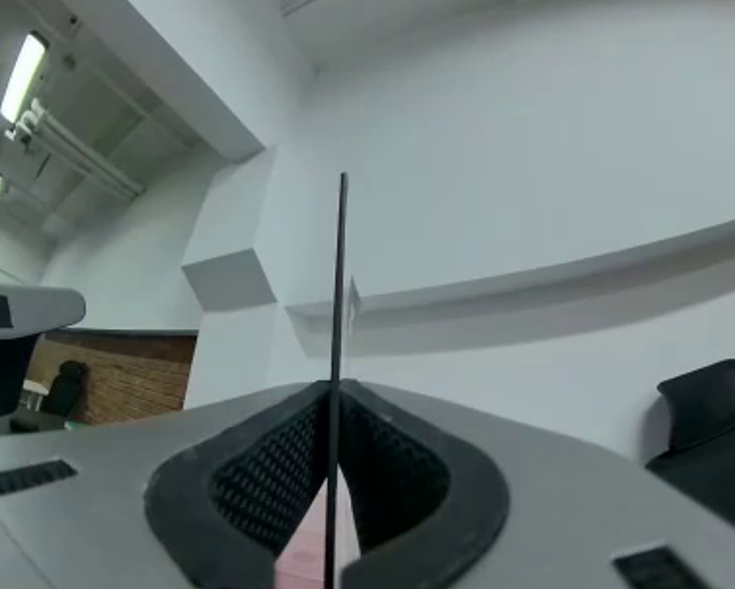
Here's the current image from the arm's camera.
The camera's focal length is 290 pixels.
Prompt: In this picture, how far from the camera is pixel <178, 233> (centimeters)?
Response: 163.4 cm.

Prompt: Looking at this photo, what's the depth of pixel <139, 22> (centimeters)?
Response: 52.0 cm.

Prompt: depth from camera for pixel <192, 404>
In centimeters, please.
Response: 98.2 cm.

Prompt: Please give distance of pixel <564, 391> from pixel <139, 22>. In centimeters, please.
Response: 172.2 cm.

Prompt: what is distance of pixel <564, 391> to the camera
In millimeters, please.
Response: 736 mm.

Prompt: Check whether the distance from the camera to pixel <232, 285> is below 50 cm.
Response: No.

